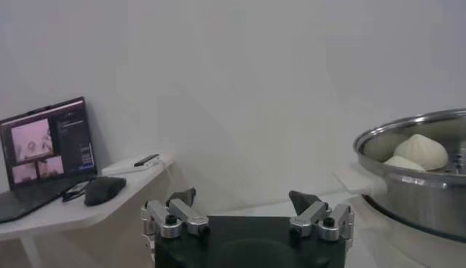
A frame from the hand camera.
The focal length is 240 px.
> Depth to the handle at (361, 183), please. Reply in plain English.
Depth: 0.309 m.
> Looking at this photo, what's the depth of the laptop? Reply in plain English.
0.777 m, roughly.
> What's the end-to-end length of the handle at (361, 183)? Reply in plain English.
I'd say 0.069 m.
